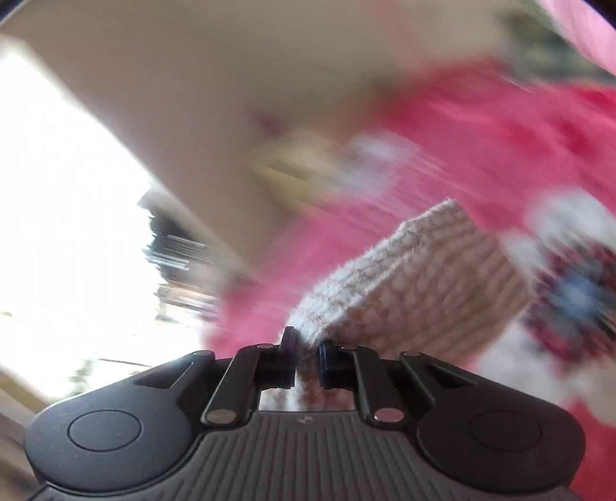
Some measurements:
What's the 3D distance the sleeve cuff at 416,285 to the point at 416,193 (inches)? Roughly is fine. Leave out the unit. 12
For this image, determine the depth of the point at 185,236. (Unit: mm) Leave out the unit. 1622
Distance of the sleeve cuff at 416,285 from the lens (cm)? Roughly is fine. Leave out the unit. 11
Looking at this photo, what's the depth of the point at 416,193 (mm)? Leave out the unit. 379
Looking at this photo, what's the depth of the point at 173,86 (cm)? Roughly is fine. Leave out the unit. 107
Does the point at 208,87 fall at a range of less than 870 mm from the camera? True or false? false
